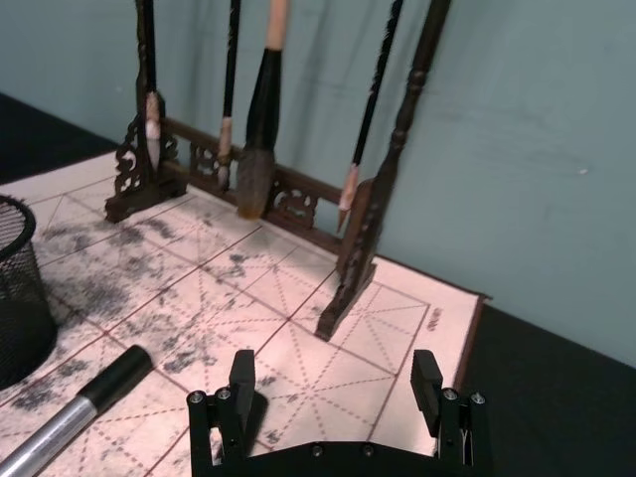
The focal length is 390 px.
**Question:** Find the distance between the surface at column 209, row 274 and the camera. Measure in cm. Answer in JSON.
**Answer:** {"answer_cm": 35.6}

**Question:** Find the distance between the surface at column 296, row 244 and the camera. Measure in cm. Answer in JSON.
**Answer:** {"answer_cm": 42.2}

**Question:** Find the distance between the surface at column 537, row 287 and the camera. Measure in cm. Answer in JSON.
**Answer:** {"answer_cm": 38.4}

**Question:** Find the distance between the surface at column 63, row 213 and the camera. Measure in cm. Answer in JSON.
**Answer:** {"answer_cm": 39.6}

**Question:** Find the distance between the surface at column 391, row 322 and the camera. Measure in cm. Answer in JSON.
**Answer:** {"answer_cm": 34.8}

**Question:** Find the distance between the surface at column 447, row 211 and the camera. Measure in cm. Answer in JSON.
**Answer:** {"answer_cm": 39.2}

